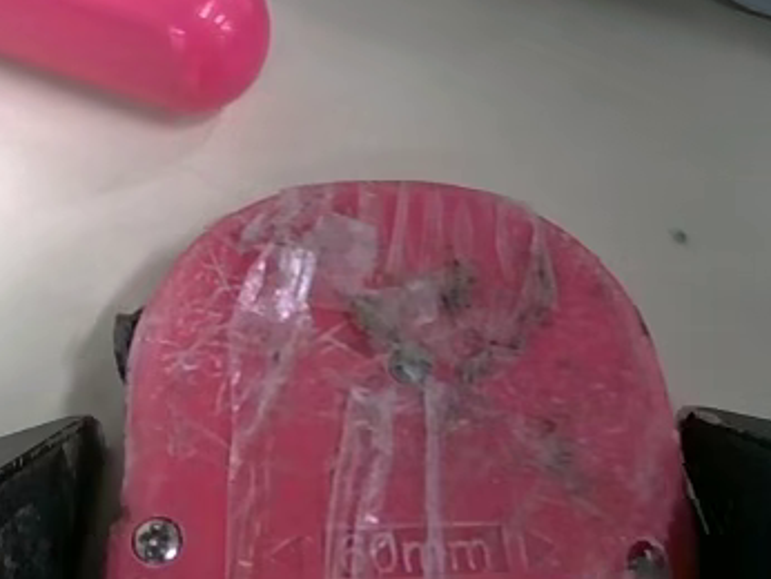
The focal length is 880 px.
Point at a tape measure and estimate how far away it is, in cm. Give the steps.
Location: (399, 446)
Edge pixels: (122, 468), (671, 410)
Size in the image = √((671 - 122)² + (468 - 410)²) = 552 px
True size ≈ 5.5 cm
Depth = focal length · true size / size in the image = 880 · 5.5 / 552 = 8.8 cm
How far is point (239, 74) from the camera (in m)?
0.120
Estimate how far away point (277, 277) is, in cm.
9.6
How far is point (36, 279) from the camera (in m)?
0.116
